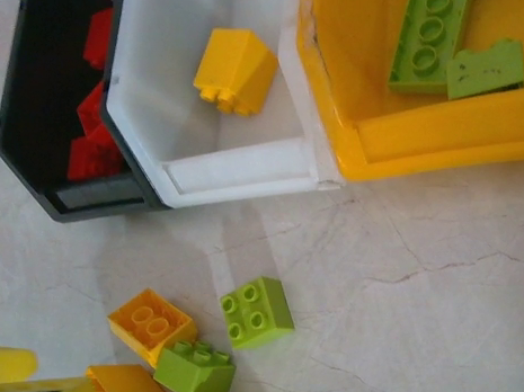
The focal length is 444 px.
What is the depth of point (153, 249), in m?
0.318
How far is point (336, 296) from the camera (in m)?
0.242
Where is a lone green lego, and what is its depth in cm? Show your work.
Position in the image: (257, 310)
Opposite edges: (227, 322), (286, 302)
Size in the image = √((286 − 227)² + (322 − 302)²) = 62 px
Physical size ≈ 3.5 cm
Depth = focal length × physical size ÷ size in the image = 444 × 3.5 ÷ 62 = 25.1 cm
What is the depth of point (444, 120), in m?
0.183
